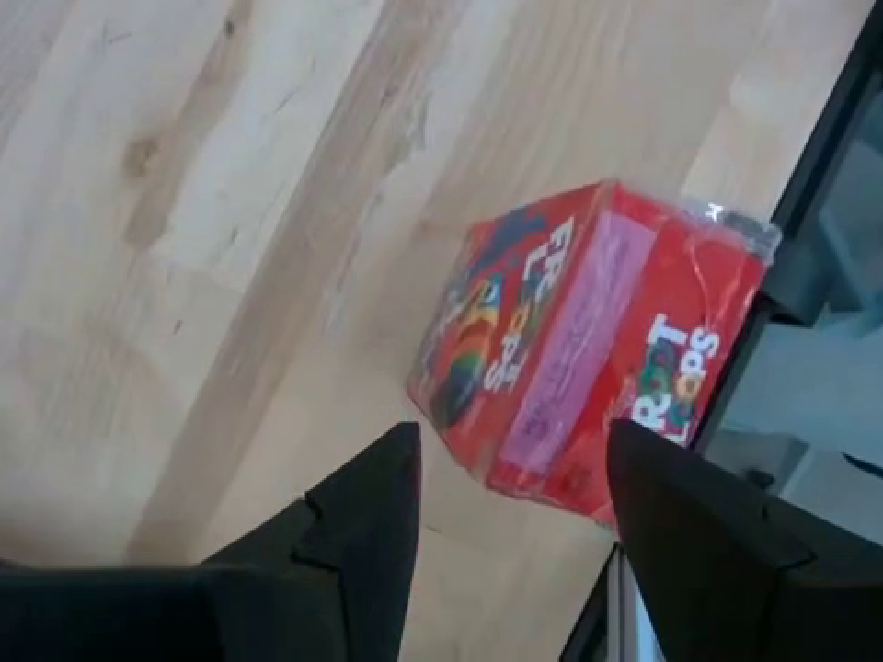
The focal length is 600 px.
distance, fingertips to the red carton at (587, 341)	2.8 centimetres
